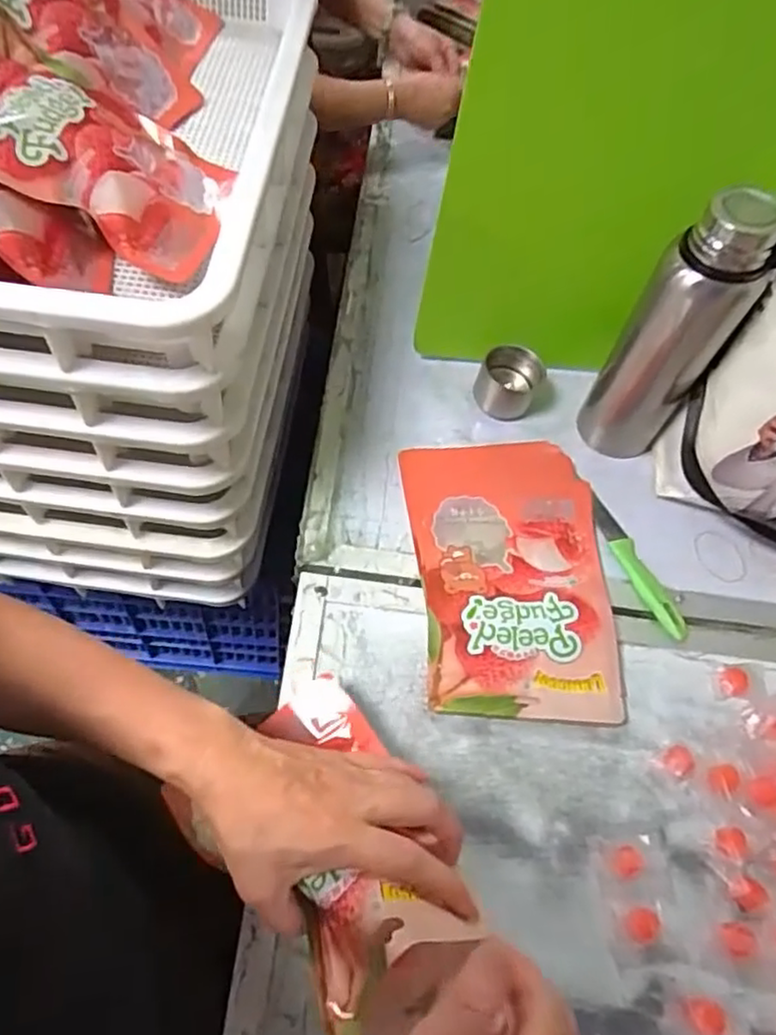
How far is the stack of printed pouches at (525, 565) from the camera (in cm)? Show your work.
Edges: (494, 444), (529, 719)
Real size: about 25.1 cm
Size in the image = sqrt((529 - 494)^2 + (719 - 444)^2) = 277 px
Focal length: about 670 px
Distance = focal length * real size / size in the image = 670 * 25.1 / 277 = 60.7 cm
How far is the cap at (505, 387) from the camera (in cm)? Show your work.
Edges: (509, 344), (509, 421)
Real size: about 8.1 cm
Size in the image = 421 - 344 = 77 px
Distance = focal length * real size / size in the image = 670 * 8.1 / 77 = 70.5 cm
